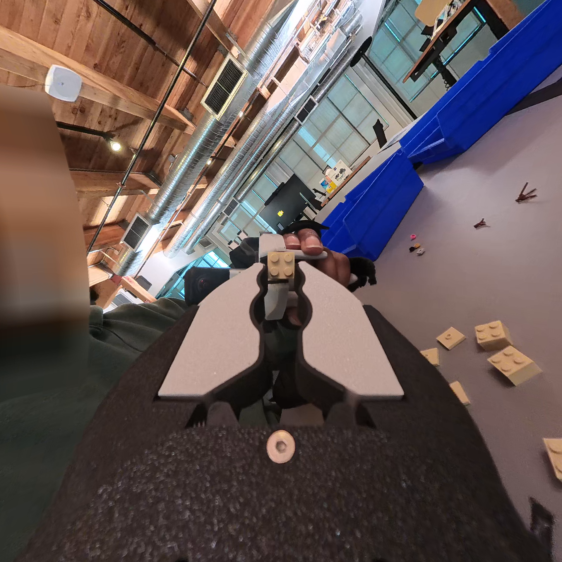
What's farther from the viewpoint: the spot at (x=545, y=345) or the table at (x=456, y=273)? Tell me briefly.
That would be the table at (x=456, y=273).
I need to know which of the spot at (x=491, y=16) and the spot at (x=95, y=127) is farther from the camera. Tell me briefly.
The spot at (x=95, y=127) is more distant.
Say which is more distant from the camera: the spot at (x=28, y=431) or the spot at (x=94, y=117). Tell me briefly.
I'd go with the spot at (x=94, y=117).
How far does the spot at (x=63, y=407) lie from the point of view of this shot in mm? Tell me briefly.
Depth: 219 mm.
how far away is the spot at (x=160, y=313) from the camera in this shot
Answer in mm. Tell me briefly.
About 395 mm from the camera.
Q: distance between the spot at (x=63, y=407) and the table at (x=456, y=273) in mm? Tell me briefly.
That's roughly 411 mm.
